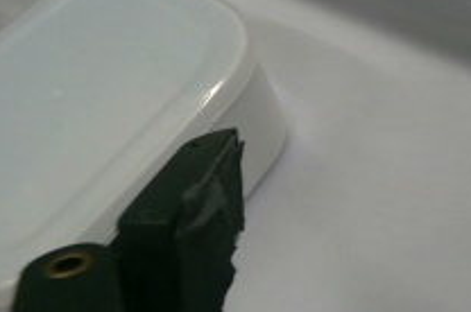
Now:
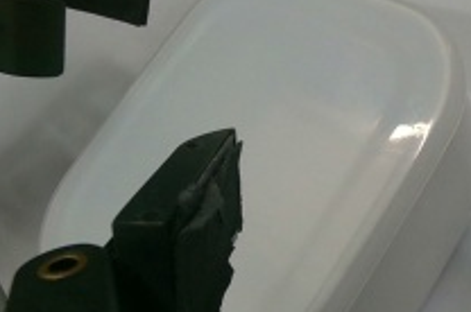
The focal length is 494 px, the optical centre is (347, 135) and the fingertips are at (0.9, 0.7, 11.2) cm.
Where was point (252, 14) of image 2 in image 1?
out of view
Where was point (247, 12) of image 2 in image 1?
out of view
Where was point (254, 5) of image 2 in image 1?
out of view
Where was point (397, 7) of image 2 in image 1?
[218, 5]
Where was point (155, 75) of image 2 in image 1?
[14, 26]
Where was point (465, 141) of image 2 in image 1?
[261, 108]
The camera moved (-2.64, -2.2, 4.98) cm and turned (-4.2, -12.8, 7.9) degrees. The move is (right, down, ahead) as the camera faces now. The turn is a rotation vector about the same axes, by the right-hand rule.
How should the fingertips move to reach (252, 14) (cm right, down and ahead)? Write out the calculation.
Match in image 1: out of view, so can't triangulate
Estimated depth ≈ 15.9 cm
Right of the camera = (x - centre x) × depth / focal length = (252 - 347) × 15.9 / 494 = -3.1 cm
Down from the camera = (y - centre y) × depth / focal length = (14 - 135) × 15.9 / 494 = -3.9 cm
From the fingertips = (right, down, depth) - fingertips = (-3.1, -3.9, 15.9) - (0.9, 0.7, 11.2) = (-4.0, -4.6, 4.7) cm
Would the fingertips close on that exact spot? no
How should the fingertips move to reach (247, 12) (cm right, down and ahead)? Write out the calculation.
Match in image 1: out of view, so can't triangulate
Estimated depth ≈ 16.1 cm
Right of the camera = (x - centre x) × depth / focal length = (247 - 347) × 16.1 / 494 = -3.3 cm
Down from the camera = (y - centre y) × depth / focal length = (12 - 135) × 16.1 / 494 = -4.0 cm
From the fingertips = (right, down, depth) - fingertips = (-3.3, -4.0, 16.1) - (0.9, 0.7, 11.2) = (-4.2, -4.7, 4.9) cm
Would the fingertips close on that exact spot? no
